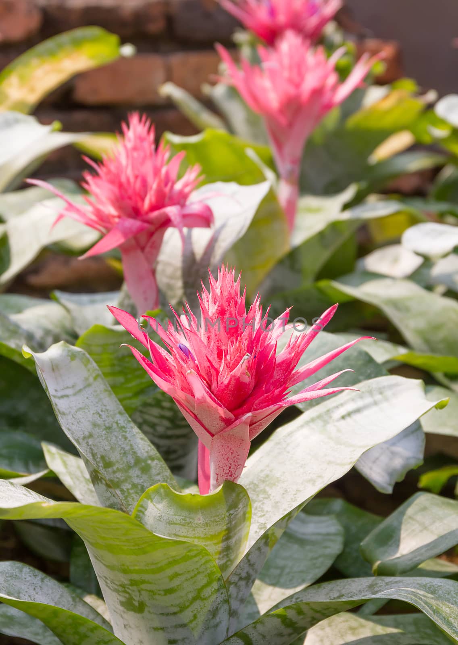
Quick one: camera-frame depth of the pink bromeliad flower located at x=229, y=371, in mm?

Roughly 672 mm from the viewpoint.

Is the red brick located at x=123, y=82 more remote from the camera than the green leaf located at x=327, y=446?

yes

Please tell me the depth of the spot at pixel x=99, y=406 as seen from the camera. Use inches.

It's about 30.5 in away.

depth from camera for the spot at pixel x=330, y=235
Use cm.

Maybe 127.2 cm.

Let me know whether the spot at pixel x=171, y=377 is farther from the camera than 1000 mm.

no

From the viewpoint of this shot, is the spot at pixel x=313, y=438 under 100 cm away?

yes

